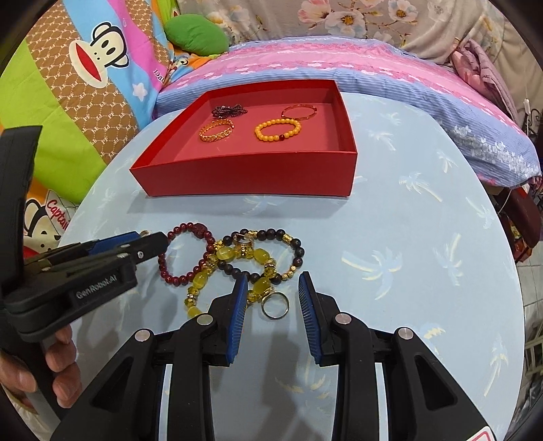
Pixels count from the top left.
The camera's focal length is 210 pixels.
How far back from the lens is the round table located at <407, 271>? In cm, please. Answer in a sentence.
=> The round table located at <407, 271> sits about 14.1 cm away.
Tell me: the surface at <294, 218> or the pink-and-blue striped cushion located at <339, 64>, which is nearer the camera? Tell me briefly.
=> the surface at <294, 218>
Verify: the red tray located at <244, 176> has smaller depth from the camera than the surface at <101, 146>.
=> yes
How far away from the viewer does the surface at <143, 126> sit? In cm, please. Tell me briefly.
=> Roughly 43.1 cm from the viewpoint.
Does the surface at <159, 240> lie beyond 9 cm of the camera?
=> yes
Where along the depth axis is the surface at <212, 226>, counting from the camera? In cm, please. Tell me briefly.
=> 19.6 cm.
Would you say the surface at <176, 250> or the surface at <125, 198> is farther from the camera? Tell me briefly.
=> Probably the surface at <125, 198>.
